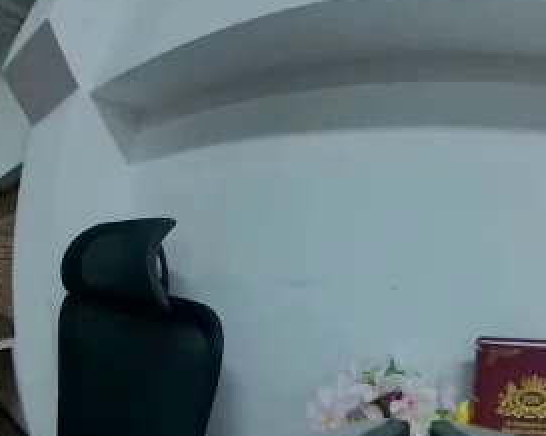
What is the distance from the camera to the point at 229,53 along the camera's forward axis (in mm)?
624

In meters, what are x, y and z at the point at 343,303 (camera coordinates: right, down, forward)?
(0.114, 0.146, 0.506)

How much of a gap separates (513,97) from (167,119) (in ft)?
2.62

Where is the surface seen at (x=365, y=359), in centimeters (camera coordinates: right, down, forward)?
(14.2, 24.1, 46.8)

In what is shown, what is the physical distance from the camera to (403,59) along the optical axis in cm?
51.9

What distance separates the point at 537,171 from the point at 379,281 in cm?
32.9

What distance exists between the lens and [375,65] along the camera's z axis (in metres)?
0.55

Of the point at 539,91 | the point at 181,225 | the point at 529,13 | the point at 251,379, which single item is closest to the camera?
the point at 529,13

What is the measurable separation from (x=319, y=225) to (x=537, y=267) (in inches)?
15.17

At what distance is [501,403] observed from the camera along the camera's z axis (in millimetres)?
273

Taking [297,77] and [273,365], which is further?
[297,77]

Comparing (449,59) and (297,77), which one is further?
(297,77)

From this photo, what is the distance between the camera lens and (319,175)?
571 millimetres

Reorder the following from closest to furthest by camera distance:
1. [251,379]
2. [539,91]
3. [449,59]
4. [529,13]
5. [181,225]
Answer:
1. [529,13]
2. [539,91]
3. [449,59]
4. [251,379]
5. [181,225]

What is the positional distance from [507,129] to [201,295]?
26.85 inches

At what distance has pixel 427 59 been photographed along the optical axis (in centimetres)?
49.4

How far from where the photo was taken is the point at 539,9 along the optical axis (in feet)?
0.96

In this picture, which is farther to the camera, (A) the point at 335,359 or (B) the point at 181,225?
(B) the point at 181,225

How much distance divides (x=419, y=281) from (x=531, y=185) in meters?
0.25

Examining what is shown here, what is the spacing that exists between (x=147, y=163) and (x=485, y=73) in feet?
2.65

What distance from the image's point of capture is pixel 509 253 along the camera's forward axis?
36.4cm

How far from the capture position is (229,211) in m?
0.67

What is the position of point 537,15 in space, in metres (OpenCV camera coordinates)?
(0.343, -0.337, 0.304)
